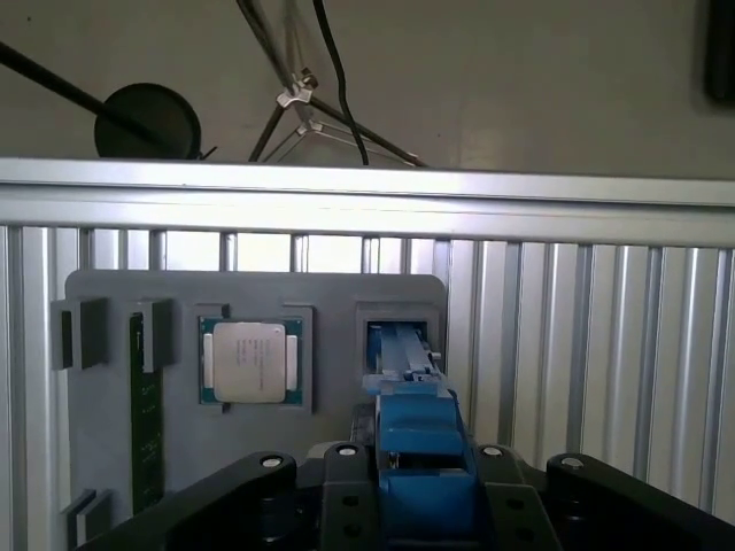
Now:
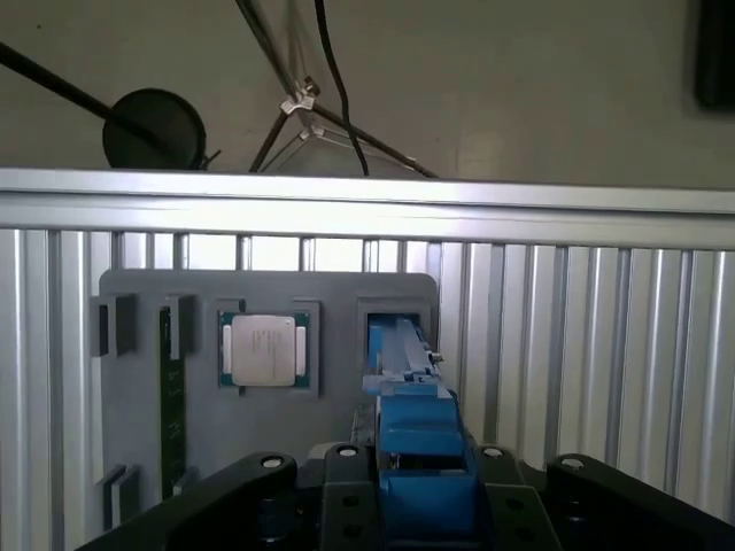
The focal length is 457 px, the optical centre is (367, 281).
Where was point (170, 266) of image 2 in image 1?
[146, 267]
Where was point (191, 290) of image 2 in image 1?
[168, 294]
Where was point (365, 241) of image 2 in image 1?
[365, 239]
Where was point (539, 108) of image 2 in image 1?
[544, 103]
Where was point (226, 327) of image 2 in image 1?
[207, 336]
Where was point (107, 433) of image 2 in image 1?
[74, 454]
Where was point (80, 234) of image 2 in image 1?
[45, 231]
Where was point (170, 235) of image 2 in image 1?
[145, 232]
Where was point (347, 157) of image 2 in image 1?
[347, 153]
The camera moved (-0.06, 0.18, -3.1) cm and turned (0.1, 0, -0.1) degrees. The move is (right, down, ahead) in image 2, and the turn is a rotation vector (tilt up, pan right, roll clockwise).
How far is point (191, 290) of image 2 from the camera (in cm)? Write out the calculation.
Same point in image 1: (168, 294)
Lens distortion: small
Corrected for the turn = (168, 294) rotated by (-0.1, 0, 0.1) degrees = (168, 294)
Parallax in x = 168 - 191 = -23 px
Pixels from centre = 168 - 367 = -199 px
Depth = (focal length · move right - pixels from centre · move ahead) / parallax = (457 · (-0.06) - (-199) · (-3.1)) / (-23) = (-27.42 - 616.9) / (-23) = -644.32 / (-23) = 28.0 cm
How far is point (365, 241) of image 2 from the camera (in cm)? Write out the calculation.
Same point in image 1: (365, 239)
Lens distortion: small
Corrected for the turn = (365, 239) rotated by (-0.1, 0, 0.1) degrees = (365, 240)
Parallax in y = 240 - 241 = -1 px, too small to triangulate
Estimated depth ≈ 28.3 cm
